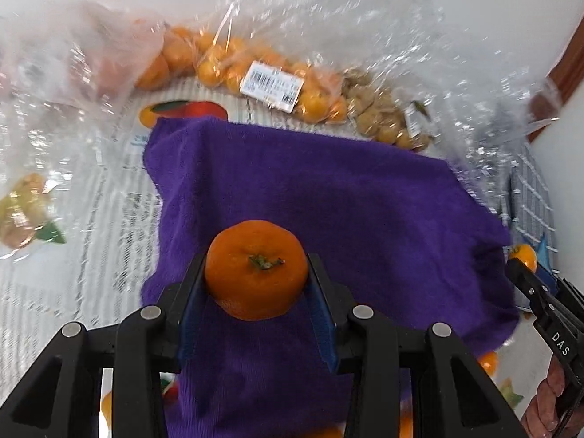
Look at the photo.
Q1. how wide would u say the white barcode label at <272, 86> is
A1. I'd put it at 2.4 in.

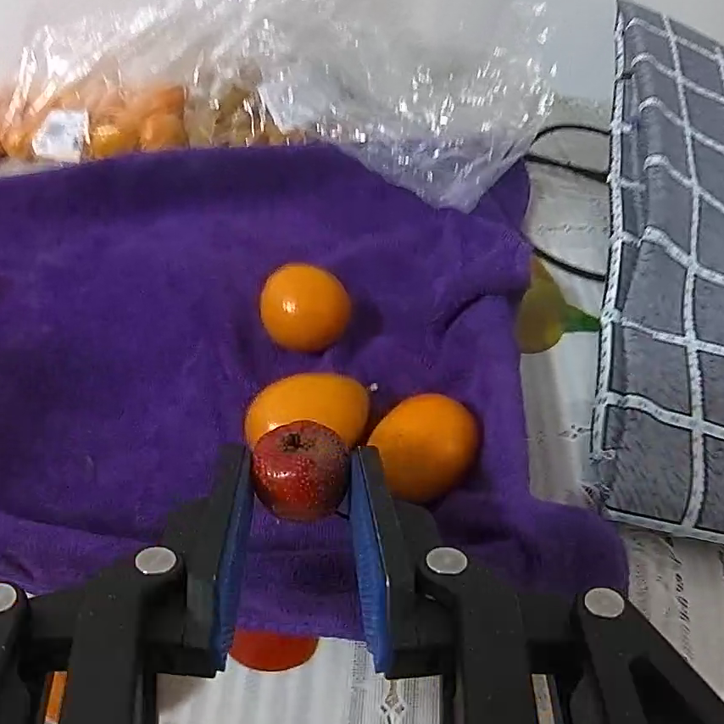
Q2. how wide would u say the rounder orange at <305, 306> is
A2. I'd put it at 1.4 in.

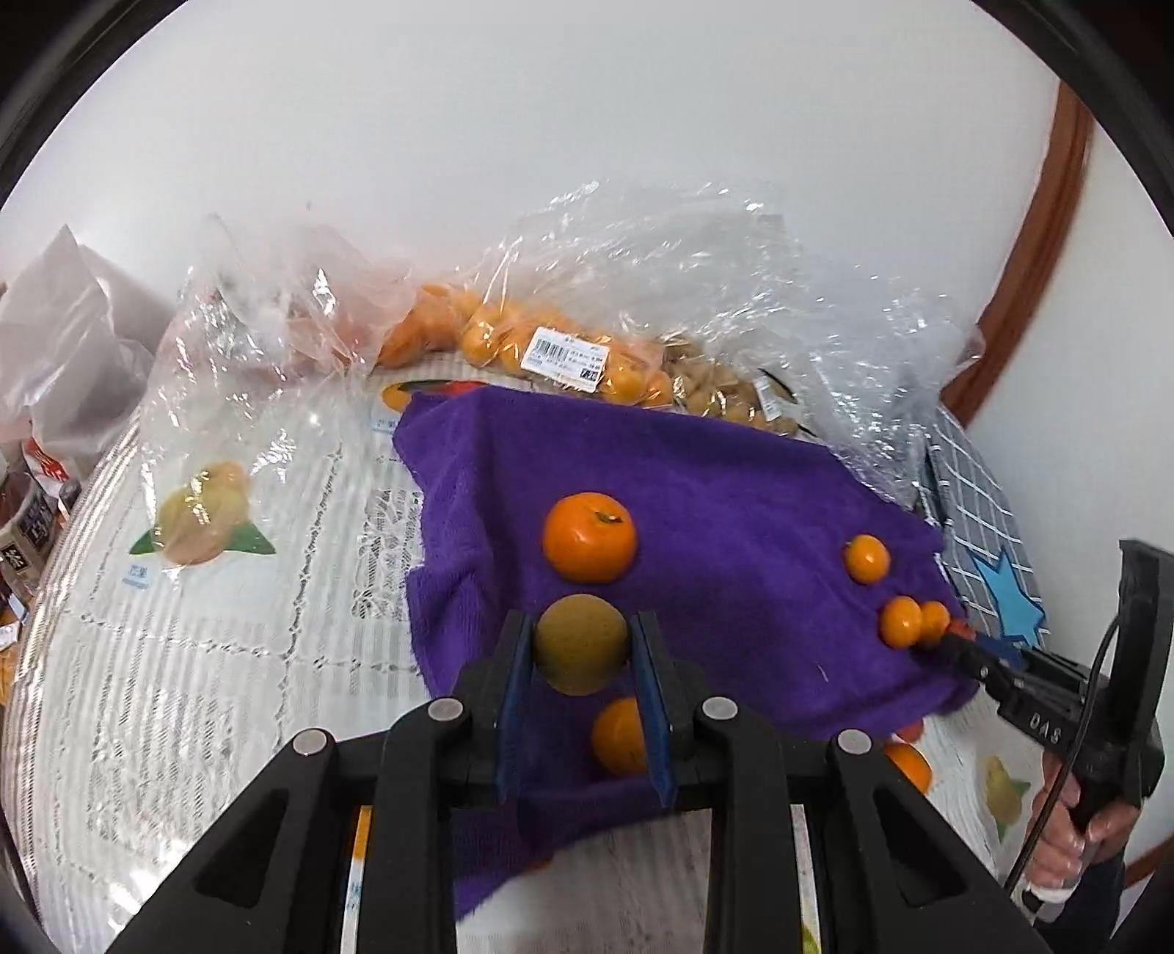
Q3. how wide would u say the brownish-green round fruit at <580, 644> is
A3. I'd put it at 1.0 in.

